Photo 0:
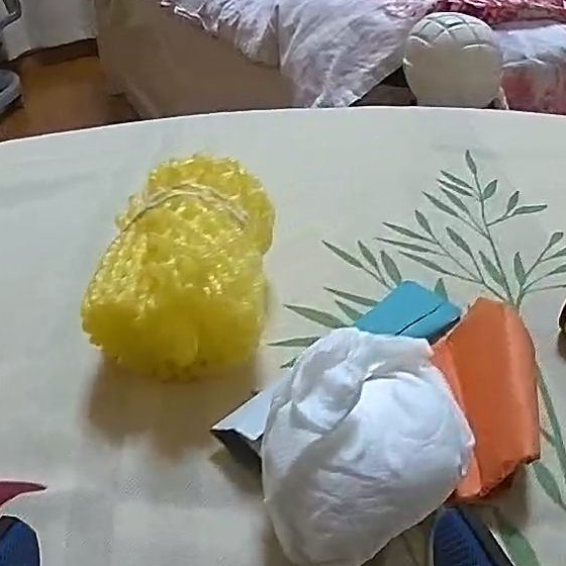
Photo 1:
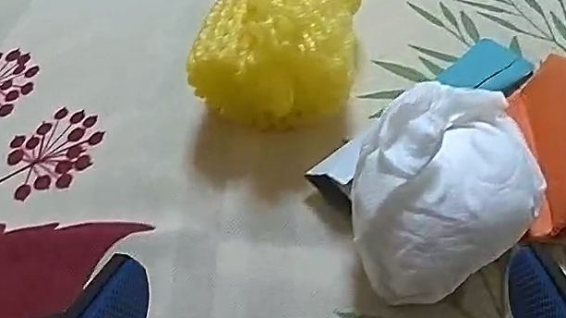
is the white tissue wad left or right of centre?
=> Right
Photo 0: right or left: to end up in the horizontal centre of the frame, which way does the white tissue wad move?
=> Left
